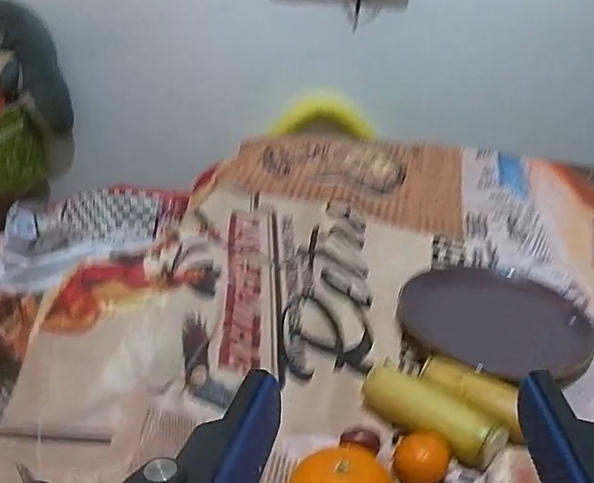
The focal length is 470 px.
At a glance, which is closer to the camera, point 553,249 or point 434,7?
point 553,249

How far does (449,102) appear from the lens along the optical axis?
138.3 cm

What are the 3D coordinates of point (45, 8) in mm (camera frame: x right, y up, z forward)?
(-900, 768, 1279)

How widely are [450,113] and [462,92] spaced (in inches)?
3.19

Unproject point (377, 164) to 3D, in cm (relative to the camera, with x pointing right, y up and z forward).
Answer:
(12.1, 11.8, 70.3)

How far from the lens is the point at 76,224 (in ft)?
2.852

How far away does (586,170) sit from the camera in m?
0.715

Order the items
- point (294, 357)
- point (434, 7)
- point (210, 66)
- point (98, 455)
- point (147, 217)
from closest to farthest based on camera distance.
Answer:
1. point (98, 455)
2. point (294, 357)
3. point (147, 217)
4. point (434, 7)
5. point (210, 66)

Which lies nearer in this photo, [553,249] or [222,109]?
[553,249]

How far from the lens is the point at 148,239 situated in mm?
857

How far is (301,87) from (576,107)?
3.049 feet

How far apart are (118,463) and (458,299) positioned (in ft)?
1.135

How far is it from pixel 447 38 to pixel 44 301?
4.288ft

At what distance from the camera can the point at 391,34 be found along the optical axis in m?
1.299

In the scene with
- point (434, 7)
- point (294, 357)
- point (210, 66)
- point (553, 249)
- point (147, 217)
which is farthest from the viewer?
point (210, 66)

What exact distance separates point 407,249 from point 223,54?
1071mm

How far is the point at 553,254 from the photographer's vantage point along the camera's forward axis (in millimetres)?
526

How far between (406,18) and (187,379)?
1271mm

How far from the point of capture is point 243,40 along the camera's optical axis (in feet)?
4.380

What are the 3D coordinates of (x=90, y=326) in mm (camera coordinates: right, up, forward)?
(-181, -69, 370)

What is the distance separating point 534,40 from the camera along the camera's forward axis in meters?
1.253

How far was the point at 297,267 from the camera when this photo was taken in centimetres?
49.6

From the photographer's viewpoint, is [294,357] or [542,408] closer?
[542,408]
